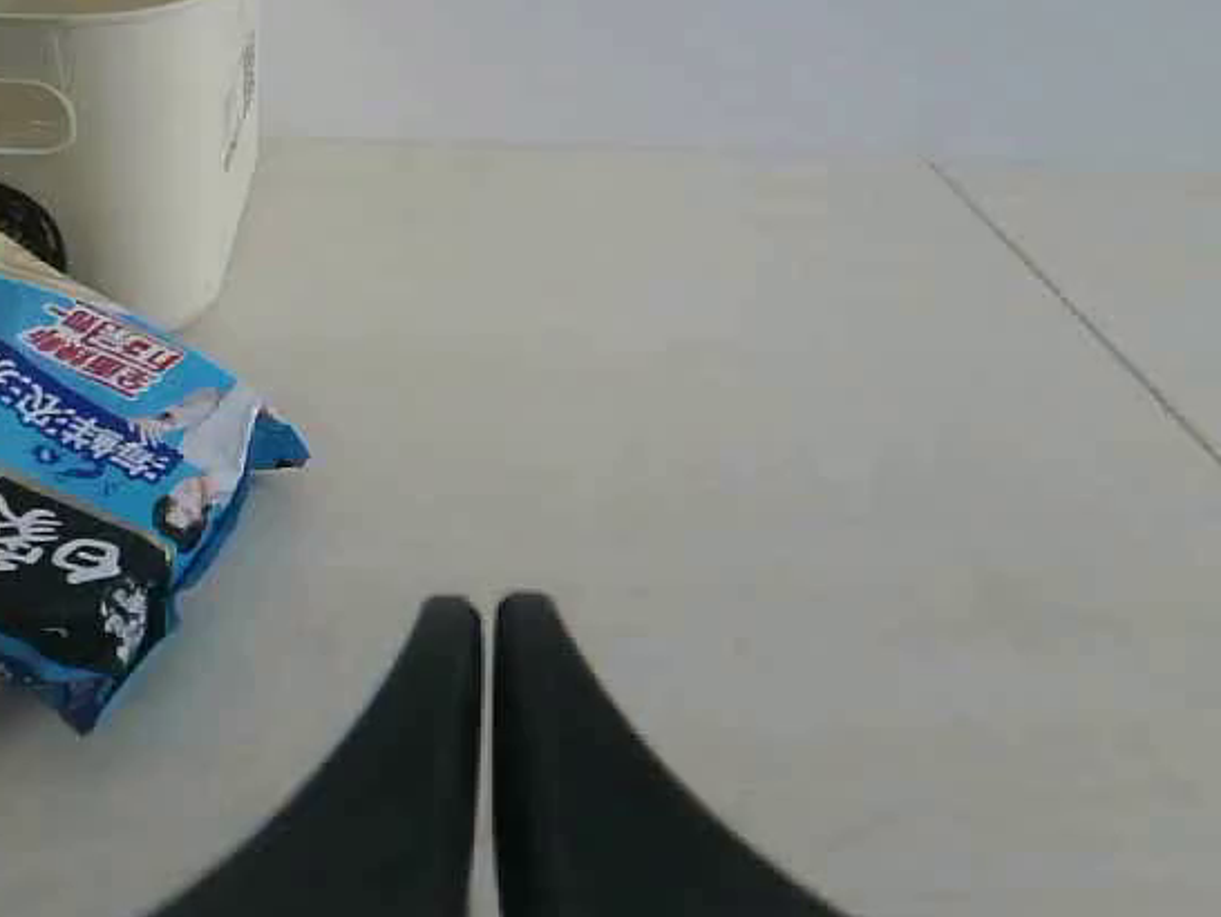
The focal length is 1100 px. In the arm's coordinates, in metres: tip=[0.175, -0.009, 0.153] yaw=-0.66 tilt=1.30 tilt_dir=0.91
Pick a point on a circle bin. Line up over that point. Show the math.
Circle bin: at (41, 41)
Where the gripper would land: below the picture
Offset right in the picture ≈ -0.154 m
Offset up in the picture ≈ 0.295 m
Picture right, in the arm's axes = (cos(yaw), sin(yaw)) = (cos(-0.66), sin(-0.66)) = (0.790, -0.613)
Picture up, in the arm's axes = (-sin(yaw), cos(yaw)) = (0.613, 0.790)
Move = offset right × picture right + offset up × picture up = -0.154 × (0.790, -0.613) + 0.295 × (0.613, 0.790) = (0.059, 0.327) m
New position = tip + move = (0.175, -0.009) + (0.059, 0.327) = (0.234, 0.318) m
Length of the move = √(0.059² + 0.327²) = 0.332 m
Lined up to begin with (within 0.02 m)? 0.332 ≥ 0.02, so no
